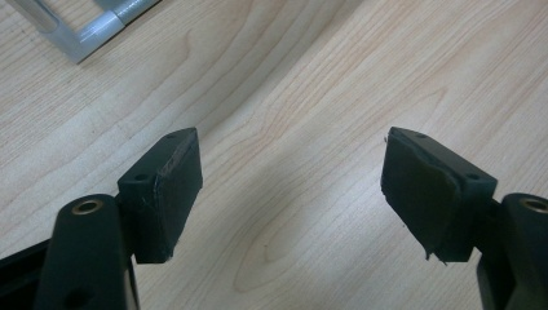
Which is nearer to the camera, would you say: the spot at (107, 231) or the spot at (197, 32)? Answer in a sentence.
Looking at the spot at (107, 231) and the spot at (197, 32), what sits nearer the lens is the spot at (107, 231).
how far is the spot at (7, 144) from the spot at (32, 264) in real life
Give it in m. Round it. Answer in a sentence.
The spot at (32, 264) and the spot at (7, 144) sit about 0.13 m from each other.
Distance of the spot at (7, 144) from camera < 0.085 m? Write 1 for yes and 0 for no.
0
between the spot at (389, 76) and the spot at (207, 292) which is further from camera
Answer in a sentence.
For the spot at (389, 76) versus the spot at (207, 292), the deeper object is the spot at (389, 76).
what is distance of the spot at (226, 132) to the camera
Give it in m. Round it. Answer in a sentence.
The camera is separated from the spot at (226, 132) by 0.16 m.
Give me the depth of the spot at (32, 264). Give it in m. Round it. Answer in a sentence.
The distance between the camera and the spot at (32, 264) comes out to 0.06 m.
